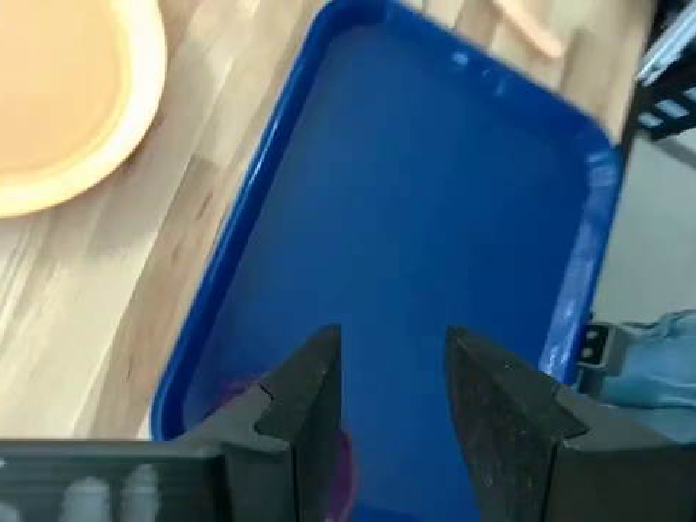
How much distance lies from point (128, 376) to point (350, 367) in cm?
18.1

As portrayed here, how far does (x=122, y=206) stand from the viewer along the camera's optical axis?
0.374 metres

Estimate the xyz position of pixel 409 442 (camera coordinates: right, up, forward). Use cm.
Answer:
(5.7, -16.8, 43.1)

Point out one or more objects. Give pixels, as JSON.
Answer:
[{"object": "cup", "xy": [345, 467]}]

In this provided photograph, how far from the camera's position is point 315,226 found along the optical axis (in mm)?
419

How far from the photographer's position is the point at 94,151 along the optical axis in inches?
14.47

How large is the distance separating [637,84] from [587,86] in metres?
0.076

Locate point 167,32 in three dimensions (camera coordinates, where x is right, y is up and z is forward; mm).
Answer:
(-150, 190, 392)

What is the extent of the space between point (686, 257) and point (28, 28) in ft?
7.166

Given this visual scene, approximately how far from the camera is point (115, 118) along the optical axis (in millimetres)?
375

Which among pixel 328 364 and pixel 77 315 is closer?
pixel 328 364

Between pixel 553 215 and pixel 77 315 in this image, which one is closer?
pixel 77 315

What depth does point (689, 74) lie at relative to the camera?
0.643 m

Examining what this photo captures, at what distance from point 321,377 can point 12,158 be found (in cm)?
38.2

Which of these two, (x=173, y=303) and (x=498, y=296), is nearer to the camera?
(x=173, y=303)

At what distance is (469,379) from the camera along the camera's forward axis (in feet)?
0.287

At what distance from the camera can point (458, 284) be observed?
1.502 feet

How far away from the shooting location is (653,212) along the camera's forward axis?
1.800 m
